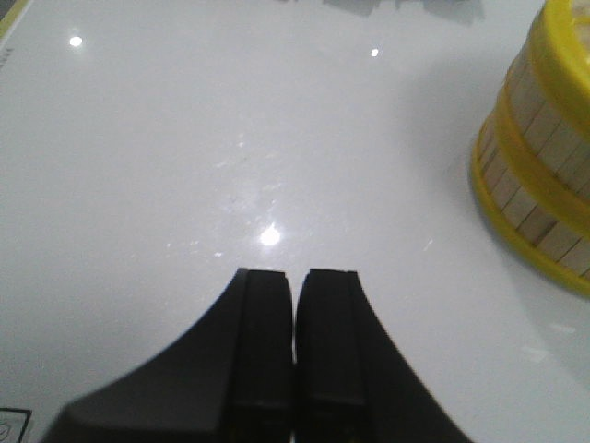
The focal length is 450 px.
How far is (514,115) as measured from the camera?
0.327 meters

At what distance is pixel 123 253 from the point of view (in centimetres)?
34.3

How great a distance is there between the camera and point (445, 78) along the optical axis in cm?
47.4

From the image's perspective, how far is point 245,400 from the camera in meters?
0.073

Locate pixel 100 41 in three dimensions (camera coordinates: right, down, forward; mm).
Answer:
(-210, -172, 490)

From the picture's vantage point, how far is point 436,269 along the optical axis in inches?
13.59

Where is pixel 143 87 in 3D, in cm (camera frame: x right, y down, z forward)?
(-15.1, -11.3, 45.0)

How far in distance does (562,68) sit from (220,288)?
0.265 metres

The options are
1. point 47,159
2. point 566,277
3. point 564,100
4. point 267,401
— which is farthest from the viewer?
point 47,159

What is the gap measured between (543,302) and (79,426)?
347mm

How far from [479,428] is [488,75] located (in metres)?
0.348

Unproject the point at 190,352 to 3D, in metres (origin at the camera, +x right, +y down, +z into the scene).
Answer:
(-0.018, 0.026, 0.078)

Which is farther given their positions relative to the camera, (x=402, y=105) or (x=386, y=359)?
(x=402, y=105)

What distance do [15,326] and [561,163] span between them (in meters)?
0.376

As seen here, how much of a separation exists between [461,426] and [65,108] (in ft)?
1.372

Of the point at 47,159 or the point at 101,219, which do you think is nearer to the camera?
the point at 101,219

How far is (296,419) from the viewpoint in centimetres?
7.6

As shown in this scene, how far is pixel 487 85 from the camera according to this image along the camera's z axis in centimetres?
47.0

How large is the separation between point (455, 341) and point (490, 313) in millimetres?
36

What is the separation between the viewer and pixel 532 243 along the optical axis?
0.340m

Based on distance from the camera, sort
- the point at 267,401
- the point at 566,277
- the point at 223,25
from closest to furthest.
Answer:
the point at 267,401, the point at 566,277, the point at 223,25

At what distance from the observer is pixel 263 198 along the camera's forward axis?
378mm

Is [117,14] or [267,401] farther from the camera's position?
[117,14]
